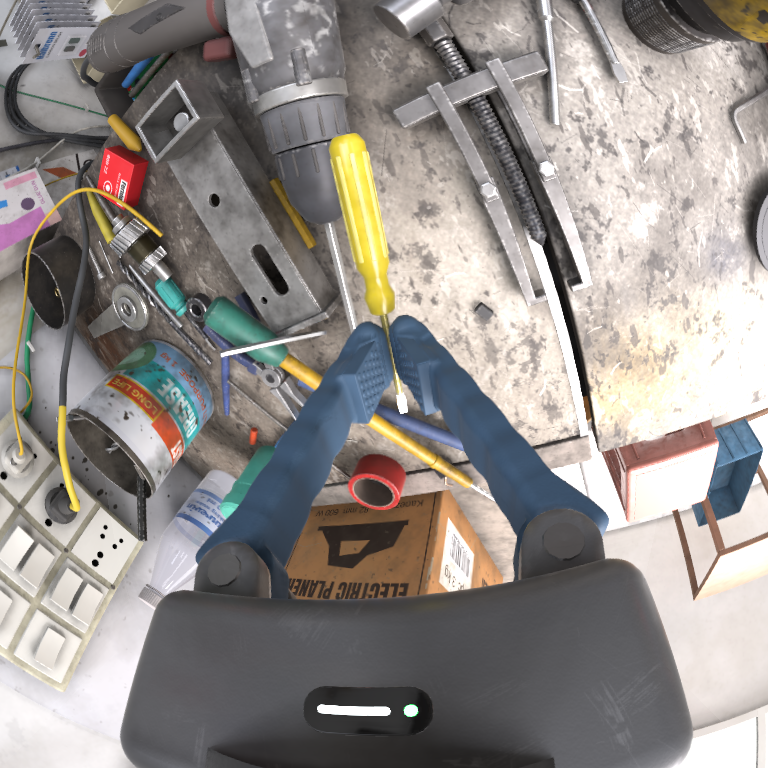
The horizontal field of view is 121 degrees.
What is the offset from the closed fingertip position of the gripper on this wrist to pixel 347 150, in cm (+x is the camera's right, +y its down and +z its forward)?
(-1.7, -6.9, -6.0)

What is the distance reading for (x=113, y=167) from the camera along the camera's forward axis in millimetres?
203

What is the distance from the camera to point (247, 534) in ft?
0.28

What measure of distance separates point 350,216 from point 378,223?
12 mm

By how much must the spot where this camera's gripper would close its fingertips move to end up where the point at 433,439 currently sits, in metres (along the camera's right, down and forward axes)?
(0.039, 0.065, 0.130)

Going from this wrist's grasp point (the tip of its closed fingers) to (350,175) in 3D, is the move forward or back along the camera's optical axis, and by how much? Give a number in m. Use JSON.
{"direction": "back", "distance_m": 0.055}

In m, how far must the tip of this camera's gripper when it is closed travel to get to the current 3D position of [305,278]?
0.09

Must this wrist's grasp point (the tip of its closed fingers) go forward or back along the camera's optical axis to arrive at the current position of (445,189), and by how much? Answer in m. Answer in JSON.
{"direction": "forward", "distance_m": 0.024}

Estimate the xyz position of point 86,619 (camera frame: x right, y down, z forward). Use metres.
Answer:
(-0.314, 0.249, 0.232)

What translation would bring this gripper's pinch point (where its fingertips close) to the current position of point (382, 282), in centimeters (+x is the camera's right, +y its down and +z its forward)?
(-0.4, -2.5, -2.7)

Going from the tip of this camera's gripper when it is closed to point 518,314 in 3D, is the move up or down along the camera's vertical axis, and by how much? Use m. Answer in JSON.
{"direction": "up", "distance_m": 0.031}

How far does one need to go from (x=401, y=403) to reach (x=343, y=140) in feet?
0.42

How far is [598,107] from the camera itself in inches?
5.61

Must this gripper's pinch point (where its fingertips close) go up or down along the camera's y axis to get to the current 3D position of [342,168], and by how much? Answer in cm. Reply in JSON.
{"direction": "up", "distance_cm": 6.4}

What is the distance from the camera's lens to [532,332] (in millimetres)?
246

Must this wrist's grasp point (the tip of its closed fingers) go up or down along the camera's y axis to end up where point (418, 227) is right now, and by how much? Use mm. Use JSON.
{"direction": "up", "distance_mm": 83}

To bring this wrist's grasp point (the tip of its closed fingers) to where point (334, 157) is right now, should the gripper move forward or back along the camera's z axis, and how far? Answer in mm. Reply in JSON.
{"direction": "back", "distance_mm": 57}

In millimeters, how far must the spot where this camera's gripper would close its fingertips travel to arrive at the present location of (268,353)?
106

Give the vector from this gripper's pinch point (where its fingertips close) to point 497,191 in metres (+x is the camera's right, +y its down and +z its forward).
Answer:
(0.061, -0.092, 0.004)
